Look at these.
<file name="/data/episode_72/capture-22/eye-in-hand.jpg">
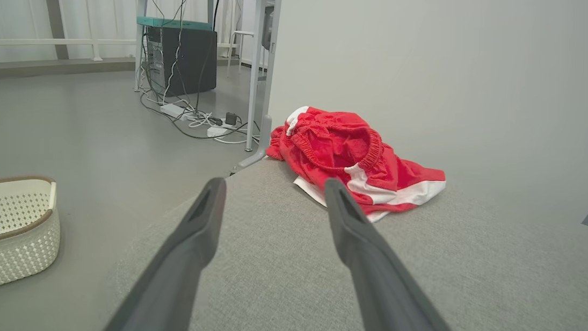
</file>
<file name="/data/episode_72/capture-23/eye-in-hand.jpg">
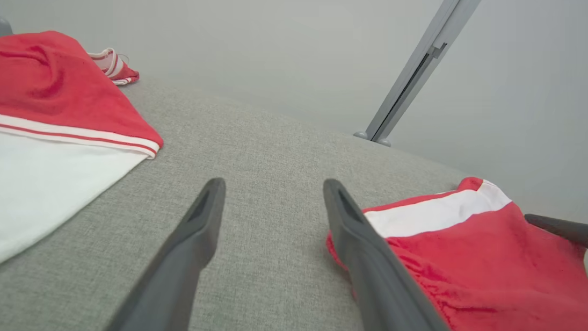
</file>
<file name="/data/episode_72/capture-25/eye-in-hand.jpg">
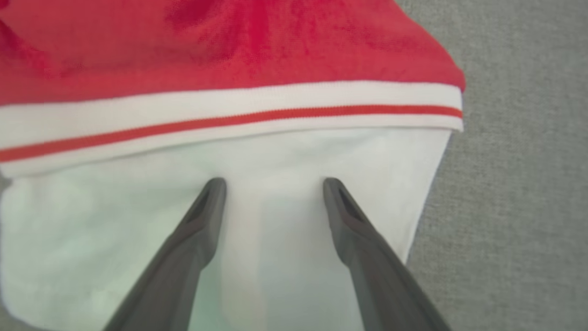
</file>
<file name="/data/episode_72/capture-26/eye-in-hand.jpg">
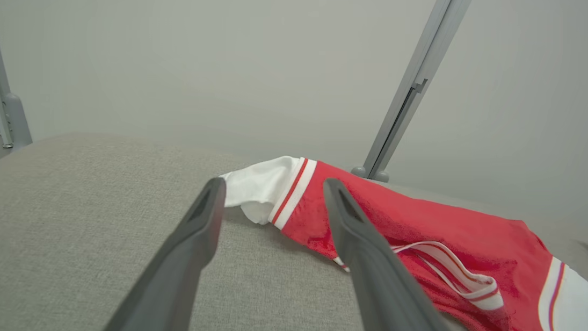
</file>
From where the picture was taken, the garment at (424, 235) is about 248 mm away.
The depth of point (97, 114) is 669 mm.
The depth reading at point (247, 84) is 631 mm.
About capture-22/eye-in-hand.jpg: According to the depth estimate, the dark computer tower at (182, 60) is 1766 mm from the camera.
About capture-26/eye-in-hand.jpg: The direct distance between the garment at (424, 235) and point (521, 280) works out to 103 mm.
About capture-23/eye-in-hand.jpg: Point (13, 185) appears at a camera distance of 165 mm.
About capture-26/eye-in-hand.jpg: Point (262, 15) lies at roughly 560 mm from the camera.
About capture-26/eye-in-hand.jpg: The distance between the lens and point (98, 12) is 549 mm.
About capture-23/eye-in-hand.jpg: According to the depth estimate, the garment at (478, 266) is 226 mm from the camera.
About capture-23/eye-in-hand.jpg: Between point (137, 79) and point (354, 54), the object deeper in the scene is point (354, 54).
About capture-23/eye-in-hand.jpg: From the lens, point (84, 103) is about 226 mm away.
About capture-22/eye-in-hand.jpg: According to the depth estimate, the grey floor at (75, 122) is 1343 mm from the camera.
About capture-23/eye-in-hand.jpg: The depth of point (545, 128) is 681 mm.
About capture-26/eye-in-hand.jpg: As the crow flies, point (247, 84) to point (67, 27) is 430 mm.
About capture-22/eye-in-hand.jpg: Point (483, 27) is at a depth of 626 mm.
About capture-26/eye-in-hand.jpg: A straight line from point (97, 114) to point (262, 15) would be 505 mm long.
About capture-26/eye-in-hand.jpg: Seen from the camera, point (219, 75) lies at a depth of 621 mm.
